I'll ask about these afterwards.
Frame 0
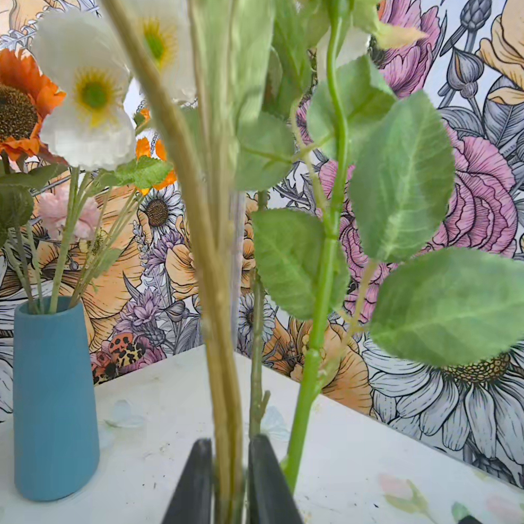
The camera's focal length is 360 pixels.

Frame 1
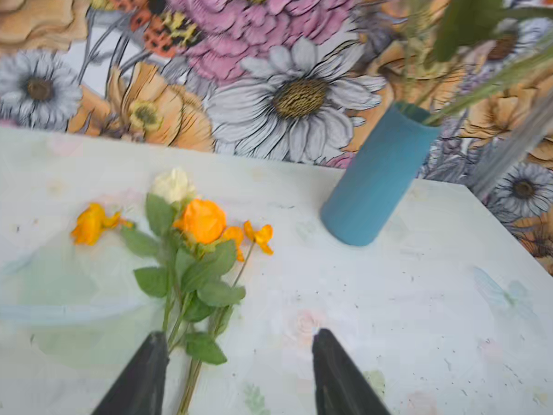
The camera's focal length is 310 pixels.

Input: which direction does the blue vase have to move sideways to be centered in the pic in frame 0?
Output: Right
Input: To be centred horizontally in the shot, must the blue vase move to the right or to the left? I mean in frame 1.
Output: Left
